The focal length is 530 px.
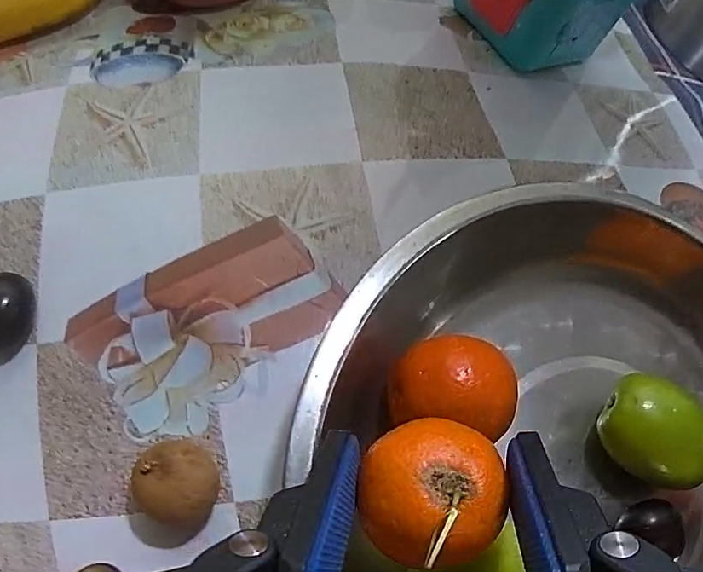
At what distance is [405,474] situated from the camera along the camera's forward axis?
106 mm

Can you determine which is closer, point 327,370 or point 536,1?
point 327,370

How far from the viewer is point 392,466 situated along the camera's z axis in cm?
10.8

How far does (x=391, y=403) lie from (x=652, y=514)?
0.102 metres

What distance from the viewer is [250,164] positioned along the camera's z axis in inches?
8.13

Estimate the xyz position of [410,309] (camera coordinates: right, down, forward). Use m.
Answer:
(0.019, 0.008, 0.169)

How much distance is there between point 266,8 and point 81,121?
11.6cm

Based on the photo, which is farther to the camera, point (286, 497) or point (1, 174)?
point (1, 174)

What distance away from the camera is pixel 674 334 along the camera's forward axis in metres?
0.202

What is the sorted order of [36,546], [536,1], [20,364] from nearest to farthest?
[36,546], [20,364], [536,1]

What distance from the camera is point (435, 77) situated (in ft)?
0.807

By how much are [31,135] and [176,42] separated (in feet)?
0.275

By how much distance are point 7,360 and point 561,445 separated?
0.682ft

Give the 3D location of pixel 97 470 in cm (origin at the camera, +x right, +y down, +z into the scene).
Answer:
(-8.6, 5.9, 15.2)

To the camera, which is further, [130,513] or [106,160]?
[106,160]

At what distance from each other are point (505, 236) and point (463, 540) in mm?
114

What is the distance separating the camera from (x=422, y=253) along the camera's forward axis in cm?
16.5

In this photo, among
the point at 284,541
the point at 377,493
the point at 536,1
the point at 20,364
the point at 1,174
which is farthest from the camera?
the point at 536,1

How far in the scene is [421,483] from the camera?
0.104 meters

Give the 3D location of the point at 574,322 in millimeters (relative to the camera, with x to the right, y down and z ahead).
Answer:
(90, 15, 198)

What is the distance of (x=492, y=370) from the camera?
14.8 cm

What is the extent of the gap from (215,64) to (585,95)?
7.92 inches

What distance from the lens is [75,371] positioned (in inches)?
6.45
